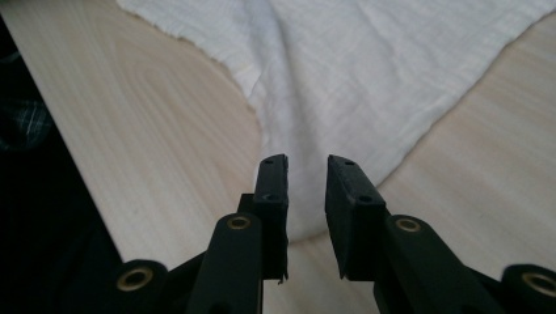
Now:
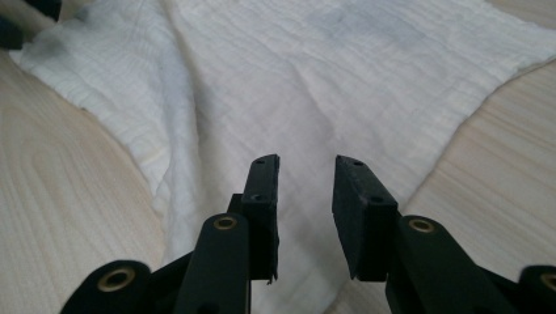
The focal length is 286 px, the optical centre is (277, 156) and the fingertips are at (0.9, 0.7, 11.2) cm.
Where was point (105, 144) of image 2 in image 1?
[202, 64]
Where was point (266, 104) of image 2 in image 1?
[334, 32]
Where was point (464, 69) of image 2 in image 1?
[512, 3]
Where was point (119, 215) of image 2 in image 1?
[221, 113]
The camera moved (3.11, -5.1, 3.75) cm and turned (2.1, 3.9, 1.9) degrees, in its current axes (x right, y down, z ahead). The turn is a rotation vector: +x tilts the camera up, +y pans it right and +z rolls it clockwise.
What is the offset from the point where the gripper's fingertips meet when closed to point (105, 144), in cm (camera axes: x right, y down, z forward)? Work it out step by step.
In image 1: (202, 64)
Lens distortion: small
With the camera's turn undone = (202, 64) rotated by (-2.1, -3.9, -1.9) degrees = (179, 77)
Disparity in x = 179 - 105 = 74 px
Pixels from centre = 179 - 277 = -98 px
Depth = (focal length * move right - pixels from centre * move ahead) / disparity = (286 * 3.11 - (-98) * 3.75) / 74 = (889.46 - (-367.5)) / 74 = 1256.96 / 74 = 17.0 cm
Right of the camera = (x - centre x) * depth / focal length = (105 - 277) * 17.0 / 286 = -10.2 cm
Down from the camera = (y - centre y) * depth / focal length = (144 - 156) * 17.0 / 286 = -0.7 cm
Offset = (right, down, depth) - fingertips = (-10.2, -0.7, 17.0) - (0.9, 0.7, 11.2) = (-11.1, -1.4, 5.8) cm
Would the fingertips close on that exact spot? no
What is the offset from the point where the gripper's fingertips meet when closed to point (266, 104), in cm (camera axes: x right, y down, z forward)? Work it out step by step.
In image 1: (334, 32)
Lens distortion: small
With the camera's turn undone = (334, 32) rotated by (-2.1, -3.9, -1.9) degrees = (309, 44)
Disparity in y = 44 - 104 = -60 px
Pixels from centre = 44 - 156 = -112 px
Depth = (focal length * move down - pixels from centre * move ahead) / disparity = (286 * (-5.1) - (-112) * 3.75) / (-60) = (-1458.6 - (-420)) / (-60) = -1038.6 / (-60) = 17.3 cm
Right of the camera = (x - centre x) * depth / focal length = (266 - 277) * 17.3 / 286 = -0.7 cm
Down from the camera = (y - centre y) * depth / focal length = (104 - 156) * 17.3 / 286 = -3.1 cm
Offset = (right, down, depth) - fingertips = (-0.7, -3.1, 17.3) - (0.9, 0.7, 11.2) = (-1.6, -3.8, 6.1) cm
Would the fingertips close on that exact spot? no
